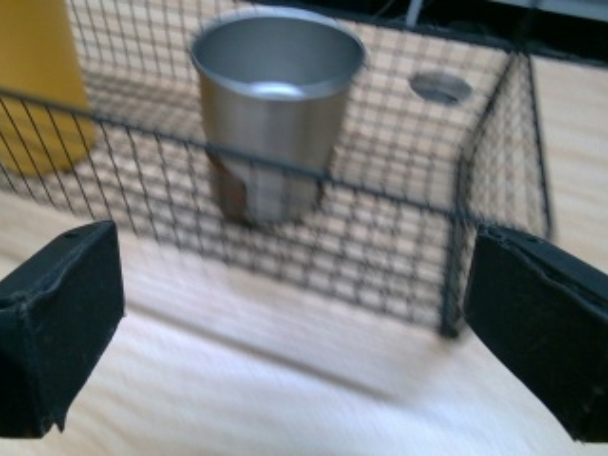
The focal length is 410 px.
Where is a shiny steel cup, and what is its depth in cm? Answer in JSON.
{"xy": [278, 57], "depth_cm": 22.5}
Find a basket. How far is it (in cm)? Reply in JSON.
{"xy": [436, 173], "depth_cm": 26.0}
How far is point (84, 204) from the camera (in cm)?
23.8
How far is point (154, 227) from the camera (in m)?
0.23
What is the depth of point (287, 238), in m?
0.22
